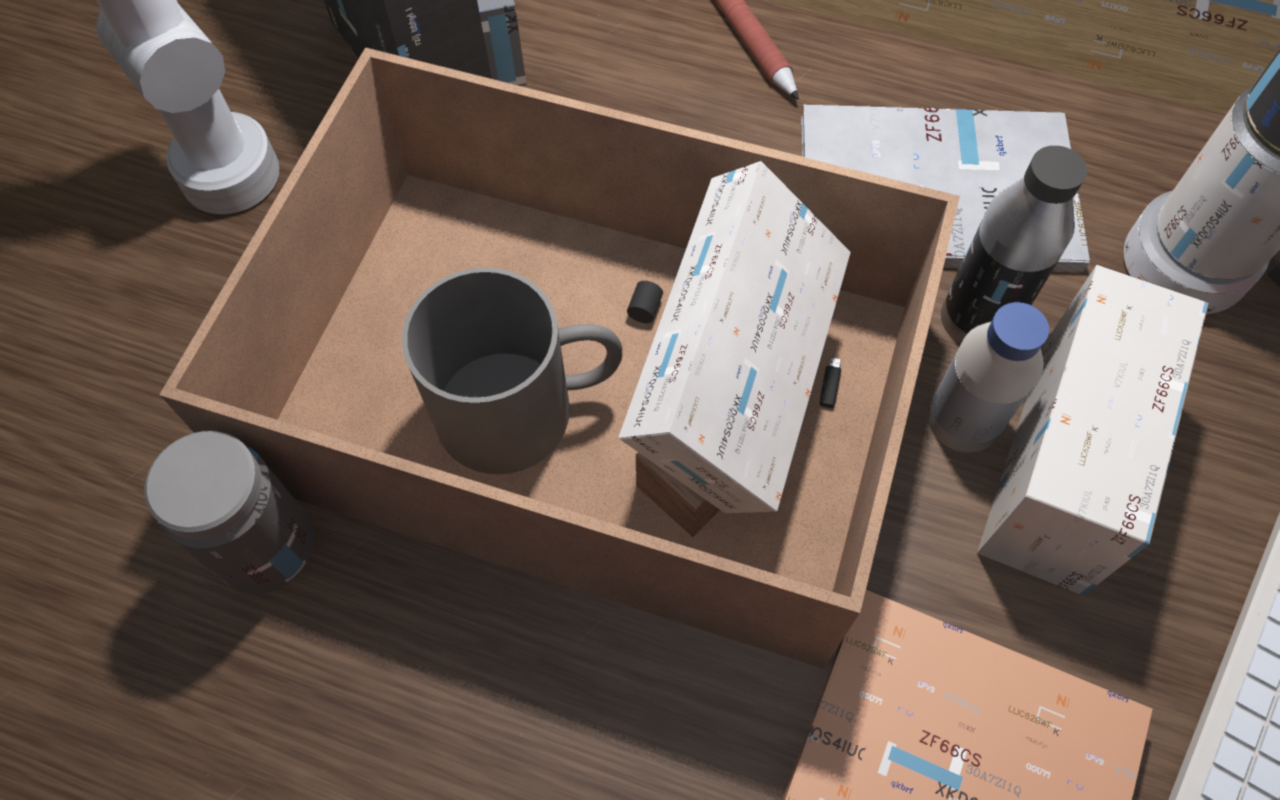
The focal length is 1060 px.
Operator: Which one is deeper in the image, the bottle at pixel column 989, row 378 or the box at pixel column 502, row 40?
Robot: The box.
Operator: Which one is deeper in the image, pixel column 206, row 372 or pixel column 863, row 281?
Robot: Pixel column 863, row 281.
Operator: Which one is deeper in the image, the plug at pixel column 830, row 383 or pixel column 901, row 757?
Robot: The plug at pixel column 830, row 383.
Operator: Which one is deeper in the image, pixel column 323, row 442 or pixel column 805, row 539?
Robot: Pixel column 805, row 539.
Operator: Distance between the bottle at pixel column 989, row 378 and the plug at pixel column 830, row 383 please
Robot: 4.5 in.
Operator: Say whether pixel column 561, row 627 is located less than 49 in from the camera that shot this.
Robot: Yes.
